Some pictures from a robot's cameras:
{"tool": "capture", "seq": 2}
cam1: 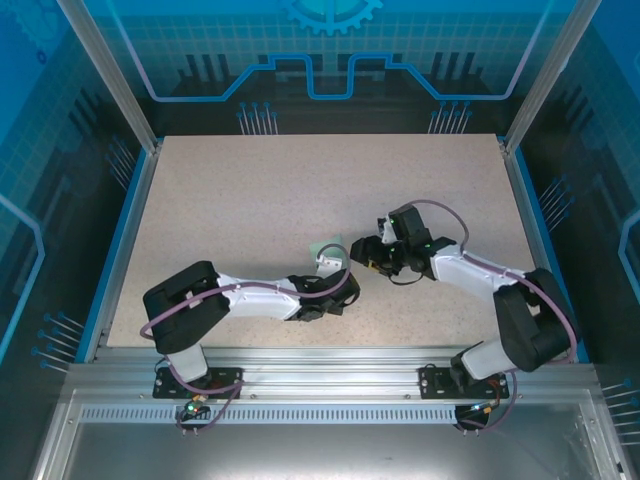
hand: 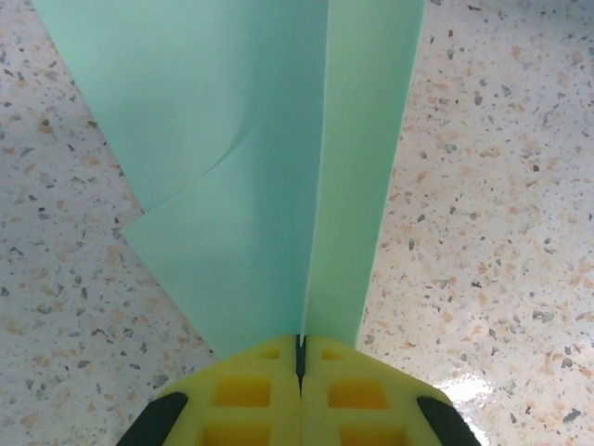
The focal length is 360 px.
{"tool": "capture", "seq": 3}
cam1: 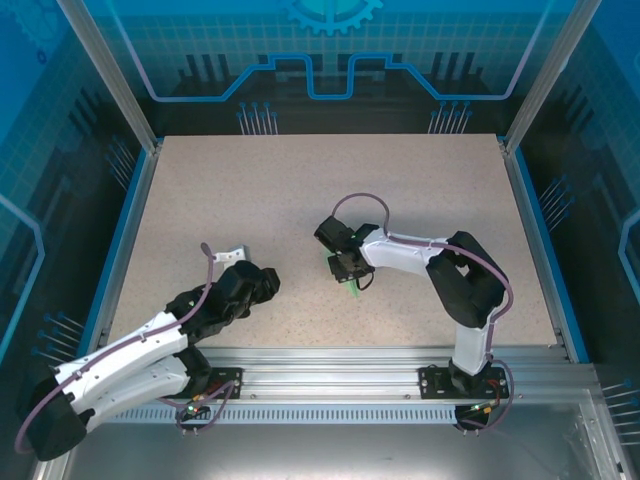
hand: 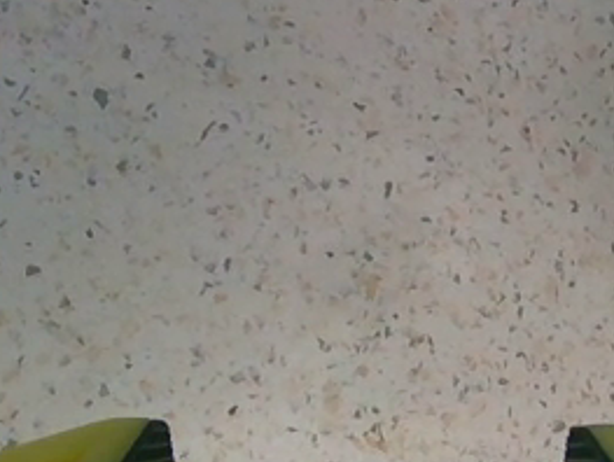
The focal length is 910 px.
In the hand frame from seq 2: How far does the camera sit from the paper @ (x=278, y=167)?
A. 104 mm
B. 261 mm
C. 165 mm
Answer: A
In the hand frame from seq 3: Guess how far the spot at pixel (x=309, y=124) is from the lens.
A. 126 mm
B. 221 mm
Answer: B
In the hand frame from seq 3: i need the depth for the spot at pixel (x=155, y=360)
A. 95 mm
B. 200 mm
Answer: B
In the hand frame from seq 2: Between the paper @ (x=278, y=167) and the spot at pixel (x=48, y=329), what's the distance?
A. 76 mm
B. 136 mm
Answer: A
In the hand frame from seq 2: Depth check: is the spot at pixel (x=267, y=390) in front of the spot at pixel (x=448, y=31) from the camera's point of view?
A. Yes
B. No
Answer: A
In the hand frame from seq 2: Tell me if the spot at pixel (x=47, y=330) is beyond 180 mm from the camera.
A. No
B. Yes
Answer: A
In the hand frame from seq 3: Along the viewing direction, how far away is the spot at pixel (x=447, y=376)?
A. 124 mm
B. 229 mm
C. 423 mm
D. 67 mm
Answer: B
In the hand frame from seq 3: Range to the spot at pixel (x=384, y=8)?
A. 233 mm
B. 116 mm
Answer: A
